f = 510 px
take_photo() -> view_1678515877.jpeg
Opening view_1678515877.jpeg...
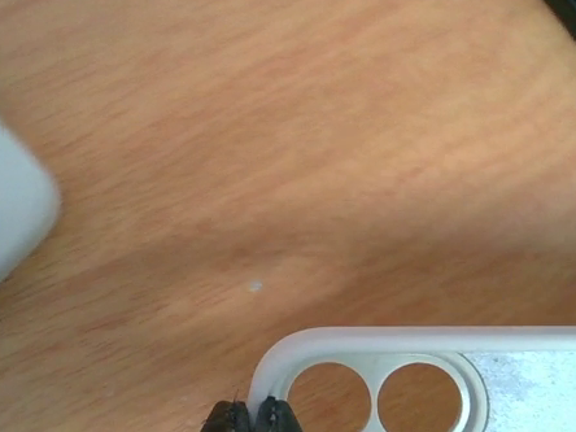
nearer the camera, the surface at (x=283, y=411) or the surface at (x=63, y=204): The surface at (x=283, y=411)
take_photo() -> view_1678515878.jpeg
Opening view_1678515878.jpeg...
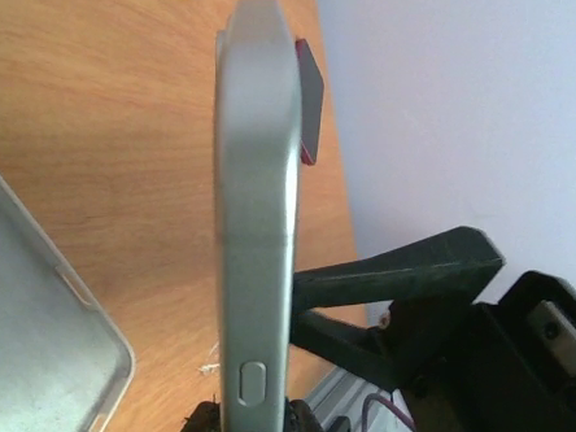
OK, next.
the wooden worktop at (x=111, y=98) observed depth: 28 centimetres
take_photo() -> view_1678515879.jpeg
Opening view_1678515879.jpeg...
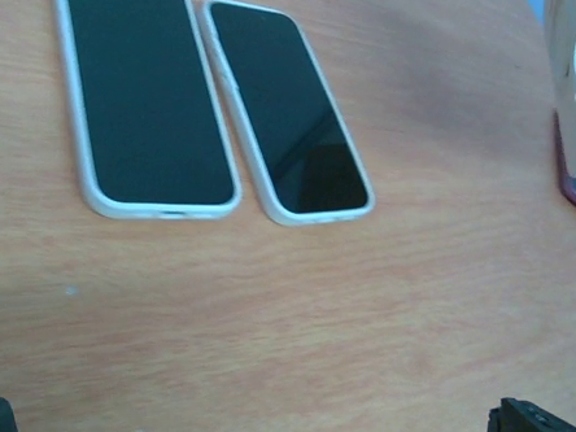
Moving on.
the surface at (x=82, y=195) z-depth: 21 centimetres
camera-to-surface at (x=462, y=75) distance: 49 centimetres
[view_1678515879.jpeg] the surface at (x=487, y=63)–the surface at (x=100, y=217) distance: 46 centimetres
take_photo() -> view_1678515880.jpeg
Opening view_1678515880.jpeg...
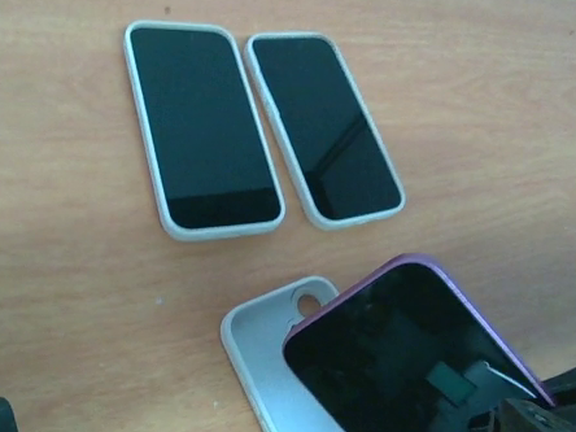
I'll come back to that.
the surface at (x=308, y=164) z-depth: 33 centimetres
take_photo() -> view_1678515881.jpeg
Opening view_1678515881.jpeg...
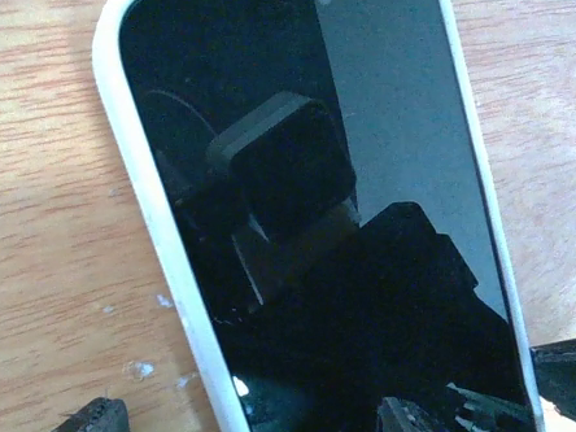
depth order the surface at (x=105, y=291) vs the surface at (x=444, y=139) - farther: The surface at (x=444, y=139)
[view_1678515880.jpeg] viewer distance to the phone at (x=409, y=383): 18 centimetres
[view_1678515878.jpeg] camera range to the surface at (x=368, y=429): 60 centimetres
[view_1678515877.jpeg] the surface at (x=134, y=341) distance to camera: 14 centimetres
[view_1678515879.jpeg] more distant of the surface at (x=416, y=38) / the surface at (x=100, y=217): The surface at (x=416, y=38)
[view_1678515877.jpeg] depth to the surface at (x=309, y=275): 15 centimetres
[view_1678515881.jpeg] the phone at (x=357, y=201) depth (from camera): 10 centimetres
